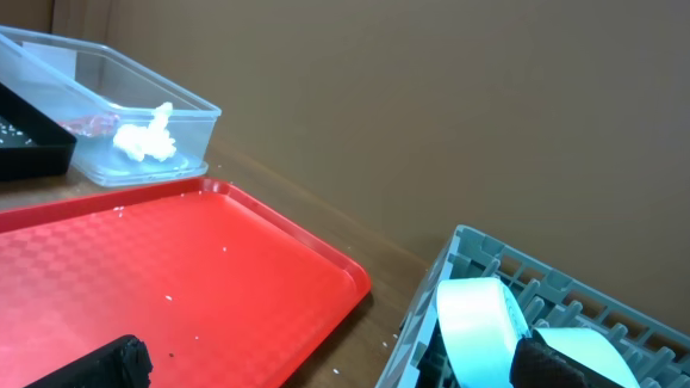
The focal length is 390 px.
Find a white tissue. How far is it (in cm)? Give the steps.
Position in the image: (140, 141)
Edges: (115, 136), (168, 131)
Size in the image = √((168 - 115)² + (136 - 131)²) = 53 px
Actual size ≈ 6.9 cm
Distance = focal length · actual size / size in the image = 390 · 6.9 / 53 = 50.8 cm
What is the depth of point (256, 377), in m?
0.314
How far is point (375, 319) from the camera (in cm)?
44.8
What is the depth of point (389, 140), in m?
0.625
